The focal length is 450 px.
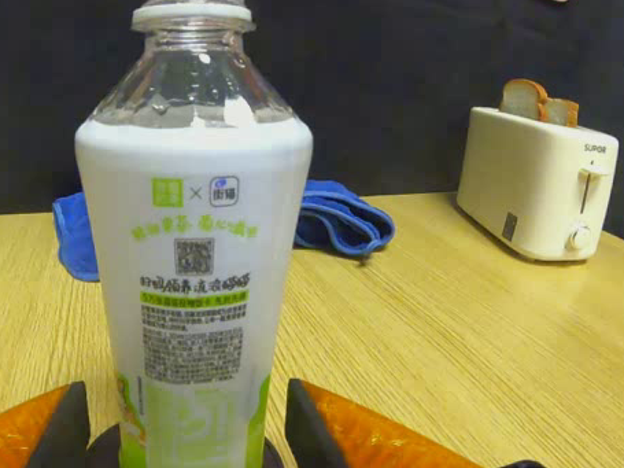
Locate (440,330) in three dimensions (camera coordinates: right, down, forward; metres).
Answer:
(0.099, 0.079, 0.310)

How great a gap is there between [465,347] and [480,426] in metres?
0.080

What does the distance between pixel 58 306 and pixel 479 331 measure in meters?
0.310

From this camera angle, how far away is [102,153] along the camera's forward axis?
76 millimetres

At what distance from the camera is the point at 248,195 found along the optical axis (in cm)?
8.4

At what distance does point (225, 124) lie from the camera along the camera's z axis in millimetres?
79

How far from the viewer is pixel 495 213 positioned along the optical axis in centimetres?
49.7

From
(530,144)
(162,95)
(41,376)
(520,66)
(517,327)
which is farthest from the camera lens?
(520,66)

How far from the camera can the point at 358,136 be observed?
0.531 metres

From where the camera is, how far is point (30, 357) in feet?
0.703

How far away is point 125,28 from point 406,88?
34.1 cm

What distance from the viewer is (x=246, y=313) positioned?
0.319ft

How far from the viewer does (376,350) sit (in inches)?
11.07

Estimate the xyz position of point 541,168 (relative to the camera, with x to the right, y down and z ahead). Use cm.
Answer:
(24.9, -7.1, 41.6)

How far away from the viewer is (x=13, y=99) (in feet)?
1.147

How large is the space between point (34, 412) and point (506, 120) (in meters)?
0.528

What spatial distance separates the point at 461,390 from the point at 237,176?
232mm

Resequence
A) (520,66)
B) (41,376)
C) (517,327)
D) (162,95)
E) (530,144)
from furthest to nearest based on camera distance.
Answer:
(520,66) > (530,144) > (517,327) > (41,376) > (162,95)

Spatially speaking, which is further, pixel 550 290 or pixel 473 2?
pixel 473 2

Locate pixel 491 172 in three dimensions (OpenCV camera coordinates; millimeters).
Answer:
(228, -80, 510)

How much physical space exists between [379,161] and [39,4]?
0.452m

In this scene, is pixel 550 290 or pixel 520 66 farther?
pixel 520 66

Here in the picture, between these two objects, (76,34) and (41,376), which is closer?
(41,376)
